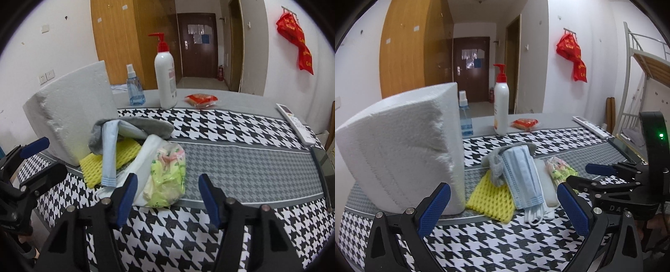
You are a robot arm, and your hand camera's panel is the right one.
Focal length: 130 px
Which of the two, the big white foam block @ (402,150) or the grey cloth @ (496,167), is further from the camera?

The farther one is the grey cloth.

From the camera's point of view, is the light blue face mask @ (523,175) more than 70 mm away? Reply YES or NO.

YES

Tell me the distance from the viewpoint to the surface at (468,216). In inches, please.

6 in, roughly.

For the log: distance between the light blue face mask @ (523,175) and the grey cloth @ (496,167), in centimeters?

Around 4 cm, point to point.

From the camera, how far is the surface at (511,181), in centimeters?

Maybe 18 cm.

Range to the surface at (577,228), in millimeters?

It's roughly 65 mm from the lens.

